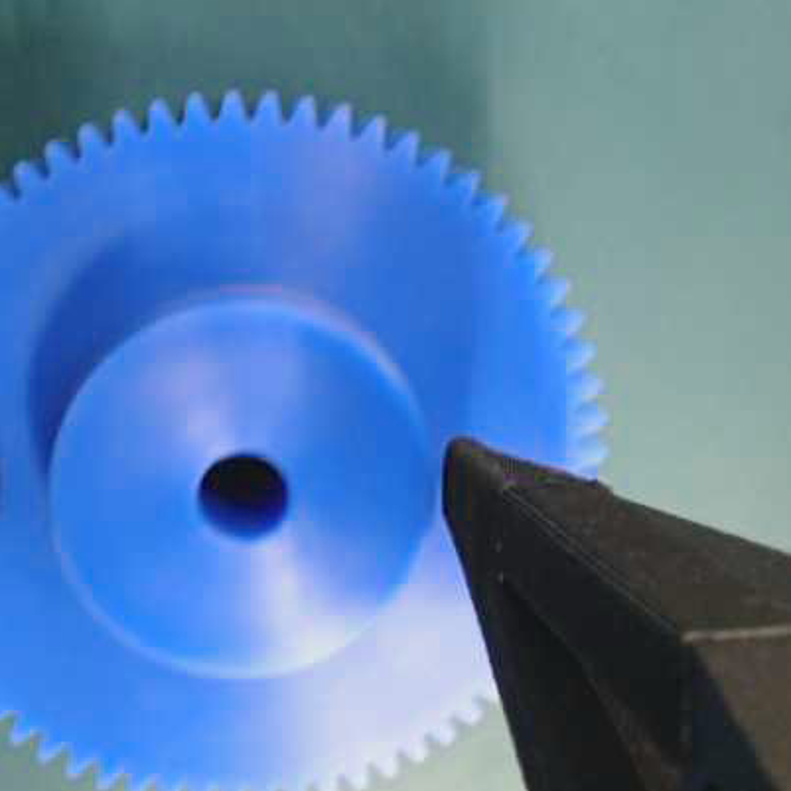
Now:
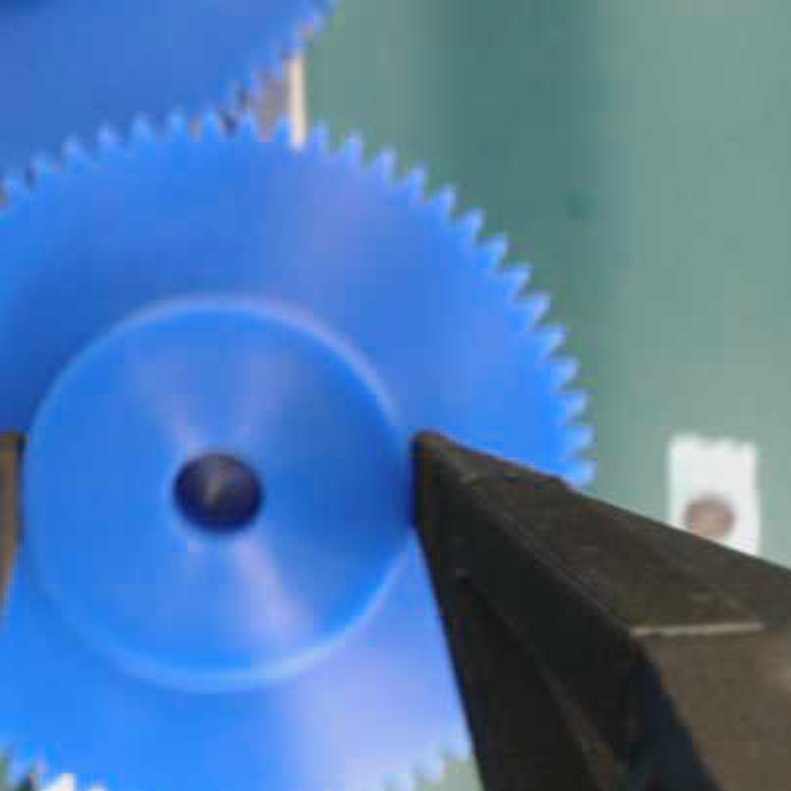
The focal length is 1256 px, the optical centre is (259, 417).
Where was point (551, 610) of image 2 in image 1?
on the gripper
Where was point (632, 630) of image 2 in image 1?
on the gripper
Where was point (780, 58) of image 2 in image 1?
out of view
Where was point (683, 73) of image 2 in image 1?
out of view
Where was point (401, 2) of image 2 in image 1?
out of view
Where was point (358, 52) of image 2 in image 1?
out of view
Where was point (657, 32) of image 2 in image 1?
out of view
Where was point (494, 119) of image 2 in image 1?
out of view
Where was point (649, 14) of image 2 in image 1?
out of view
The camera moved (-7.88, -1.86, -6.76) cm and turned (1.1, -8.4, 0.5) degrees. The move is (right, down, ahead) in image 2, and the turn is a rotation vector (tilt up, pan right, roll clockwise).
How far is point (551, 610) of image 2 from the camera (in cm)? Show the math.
In image 1: it moves with the camera, so can't triangulate
Depth by eye ≈ 11.1 cm
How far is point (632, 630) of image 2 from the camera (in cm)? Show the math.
In image 1: it moves with the camera, so can't triangulate
Depth by eye ≈ 9.9 cm
